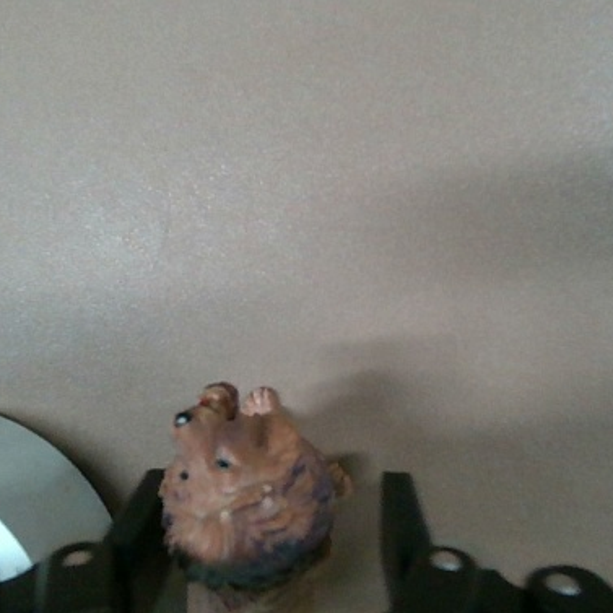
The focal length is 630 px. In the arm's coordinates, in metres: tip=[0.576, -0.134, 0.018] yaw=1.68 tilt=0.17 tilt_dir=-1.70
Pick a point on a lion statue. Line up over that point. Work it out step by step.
Lion statue: at (249, 513)
Spot straight below the gripper: (277, 529)
Offset right in the image ≈ 0.007 m (measured parallel to the ground, though from here the point appears left of the landing spot)
Offset up in the image ≈ 0.025 m
Image right, in the arm's axes = (cos(yaw), sin(yaw)) = (cos(1.68), sin(1.68)) = (-0.109, 0.994)
Image up, in the arm's axes = (-sin(yaw), cos(yaw)) = (-0.994, -0.109)
Move = offset right × image right + offset up × image up = 0.007 × (-0.109, 0.994) + 0.025 × (-0.994, -0.109) = (-0.026, 0.004) m
Target = tip + move = (0.576, -0.134) + (-0.026, 0.004) = (0.550, -0.130) m
Distance to move = √((-0.026)² + 0.004²) = 0.026 m
Lined up already (within 0.02 m)? 0.026 ≥ 0.02, so no
